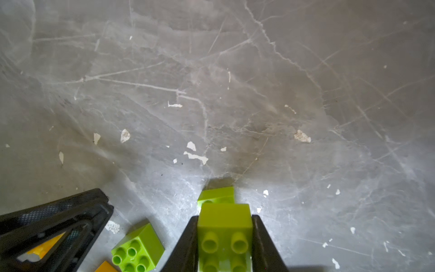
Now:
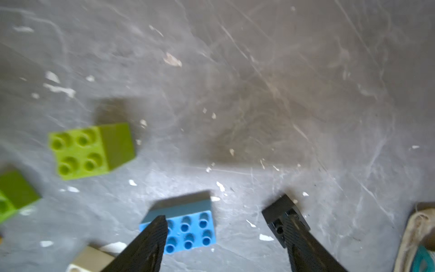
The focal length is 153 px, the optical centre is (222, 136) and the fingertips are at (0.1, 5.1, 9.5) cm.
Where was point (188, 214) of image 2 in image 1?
out of view
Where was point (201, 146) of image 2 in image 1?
[320, 221]
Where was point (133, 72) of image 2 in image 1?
[263, 145]
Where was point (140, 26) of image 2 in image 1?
[276, 105]
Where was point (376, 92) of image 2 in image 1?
out of view
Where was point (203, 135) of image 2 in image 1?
[324, 210]
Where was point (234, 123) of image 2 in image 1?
[359, 201]
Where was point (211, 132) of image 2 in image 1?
[333, 207]
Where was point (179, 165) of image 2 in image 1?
[295, 237]
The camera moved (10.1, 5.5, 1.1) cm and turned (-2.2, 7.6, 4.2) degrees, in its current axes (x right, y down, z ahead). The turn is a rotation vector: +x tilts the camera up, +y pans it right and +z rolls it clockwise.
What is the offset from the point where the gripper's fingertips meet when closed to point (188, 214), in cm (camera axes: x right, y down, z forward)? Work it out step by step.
Same point in image 1: out of view, so can't triangulate
Depth by eye ≈ 14.1 cm
Right of the camera ≈ -3.1 cm
Down from the camera ≈ 6.7 cm
Offset = (right, down, depth) − fingertips = (-3.1, 6.7, 14.1) − (0.1, 5.1, 9.5) = (-3.2, 1.6, 4.6) cm
Would the fingertips close on that exact spot? no
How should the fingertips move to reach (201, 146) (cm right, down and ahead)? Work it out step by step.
Same point in image 1: (320, 221)
Lens distortion: small
Without the rotation = (320, 221) rotated by (2.2, -7.6, -4.2) degrees = (297, 202)
Disparity in x = 297 − 201 = 96 px
Pixels from centre = 297 − 222 = 75 px
Depth = (focal length × move right − pixels from centre × move ahead) / disparity = (153 × 10.1 − 75 × 1.1) / 96 = (1545.3 − 82.5) / 96 = 1462.8 / 96 = 15.2 cm
Right of the camera = (x − centre x) × depth / focal length = (201 − 222) × 15.2 / 153 = -2.1 cm
Down from the camera = (y − centre y) × depth / focal length = (146 − 136) × 15.2 / 153 = 1.0 cm
Offset = (right, down, depth) − fingertips = (-2.1, 1.0, 15.2) − (0.1, 5.1, 9.5) = (-2.2, -4.1, 5.7) cm
Would the fingertips close on that exact spot? no
